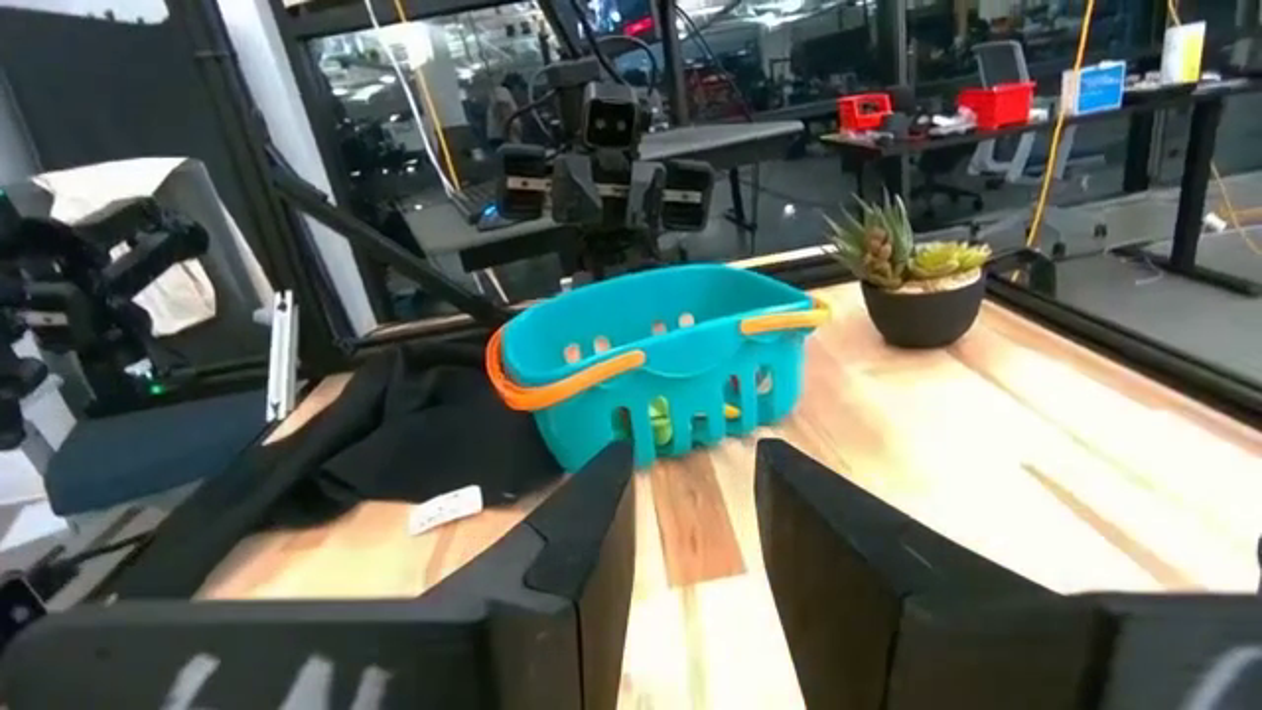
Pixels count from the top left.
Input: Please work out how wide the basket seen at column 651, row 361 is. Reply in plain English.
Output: The estimated width of the basket seen at column 651, row 361 is 21.7 cm.
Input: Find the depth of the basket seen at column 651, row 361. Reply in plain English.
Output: The range from the camera to the basket seen at column 651, row 361 is 39.8 cm.
